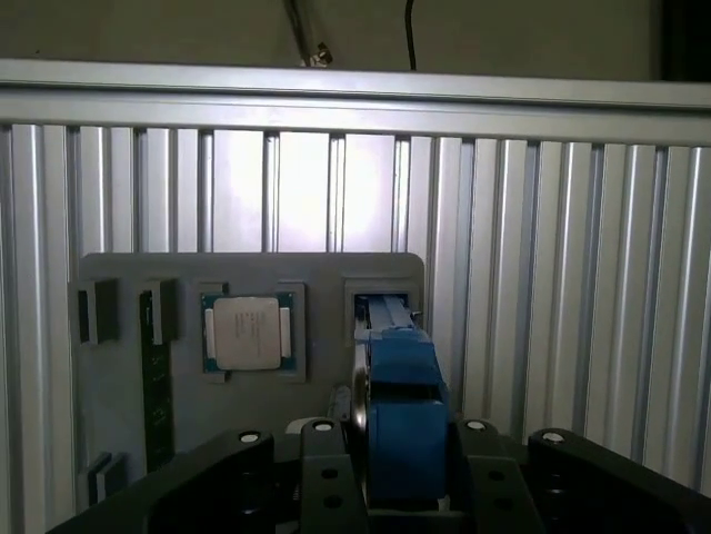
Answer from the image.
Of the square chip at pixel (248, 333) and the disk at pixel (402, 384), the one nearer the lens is the disk.
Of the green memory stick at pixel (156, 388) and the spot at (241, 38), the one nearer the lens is the green memory stick at pixel (156, 388).
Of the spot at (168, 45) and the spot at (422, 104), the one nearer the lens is the spot at (422, 104).
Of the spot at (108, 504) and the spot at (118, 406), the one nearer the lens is the spot at (108, 504).
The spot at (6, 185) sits 0.261m from the camera.
